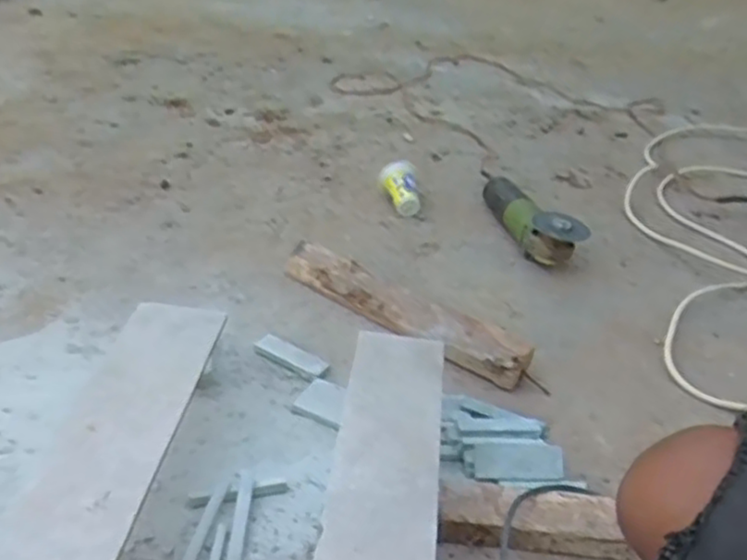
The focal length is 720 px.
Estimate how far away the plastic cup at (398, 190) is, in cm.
126.7
